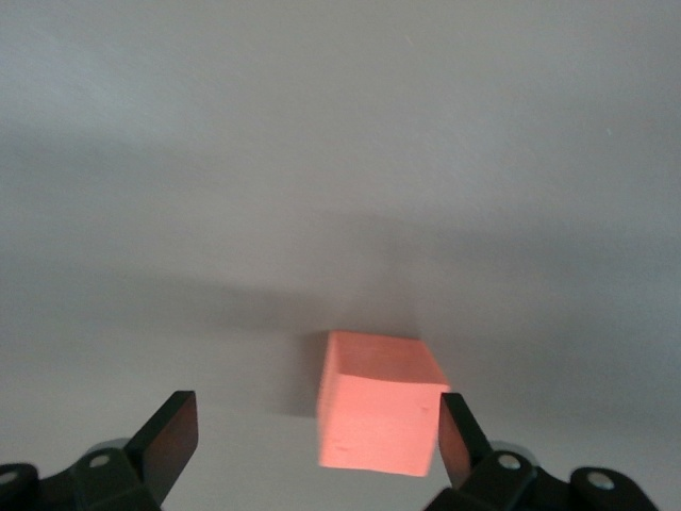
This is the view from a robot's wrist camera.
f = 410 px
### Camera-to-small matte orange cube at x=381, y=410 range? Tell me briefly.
Roughly 221 millimetres from the viewpoint.

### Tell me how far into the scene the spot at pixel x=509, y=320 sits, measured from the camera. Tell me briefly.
Around 278 millimetres.

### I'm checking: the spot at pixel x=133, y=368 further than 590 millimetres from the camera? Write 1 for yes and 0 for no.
0

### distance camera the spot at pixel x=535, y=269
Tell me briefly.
Close to 270 millimetres.

